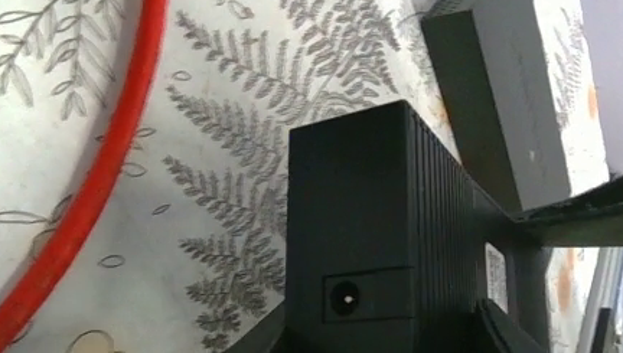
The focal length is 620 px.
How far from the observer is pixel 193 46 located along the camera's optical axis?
16.9 centimetres

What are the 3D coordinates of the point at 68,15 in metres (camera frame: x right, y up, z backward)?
(-0.050, 0.034, -0.142)

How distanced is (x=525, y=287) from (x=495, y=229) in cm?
3.6

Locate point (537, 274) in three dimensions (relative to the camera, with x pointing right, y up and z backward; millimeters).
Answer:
(82, -36, -215)

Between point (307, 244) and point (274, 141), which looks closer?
point (307, 244)

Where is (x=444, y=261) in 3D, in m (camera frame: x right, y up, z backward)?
(0.029, -0.018, -0.130)

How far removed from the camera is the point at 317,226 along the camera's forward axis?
0.417ft

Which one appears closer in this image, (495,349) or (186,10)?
(495,349)

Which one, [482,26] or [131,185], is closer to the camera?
[131,185]

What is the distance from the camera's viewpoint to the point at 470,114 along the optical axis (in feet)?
0.96

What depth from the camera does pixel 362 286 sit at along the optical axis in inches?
4.65

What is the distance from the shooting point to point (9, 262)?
126mm

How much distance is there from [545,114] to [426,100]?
4.37 inches

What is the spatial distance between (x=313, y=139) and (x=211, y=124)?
0.154 ft

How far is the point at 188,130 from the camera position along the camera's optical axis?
0.543 feet

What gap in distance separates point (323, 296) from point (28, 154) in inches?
2.54

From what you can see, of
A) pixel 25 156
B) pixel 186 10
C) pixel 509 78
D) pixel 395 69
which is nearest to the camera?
pixel 25 156

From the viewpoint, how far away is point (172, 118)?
0.532 feet

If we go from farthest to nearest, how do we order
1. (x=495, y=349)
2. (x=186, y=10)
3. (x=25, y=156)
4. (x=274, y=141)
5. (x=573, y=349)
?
(x=573, y=349)
(x=274, y=141)
(x=186, y=10)
(x=25, y=156)
(x=495, y=349)

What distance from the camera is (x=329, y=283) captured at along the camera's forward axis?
12.2cm

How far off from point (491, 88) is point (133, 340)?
197 mm

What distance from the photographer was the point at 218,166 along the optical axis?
17.3 centimetres

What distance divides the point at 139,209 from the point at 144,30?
4.1 centimetres
